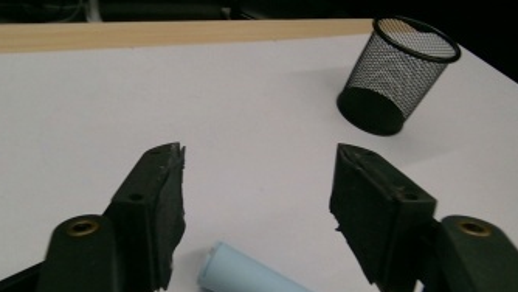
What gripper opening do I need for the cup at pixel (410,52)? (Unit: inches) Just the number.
2.9

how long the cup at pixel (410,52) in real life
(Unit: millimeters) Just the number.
131

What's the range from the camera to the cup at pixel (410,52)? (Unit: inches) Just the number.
12.1

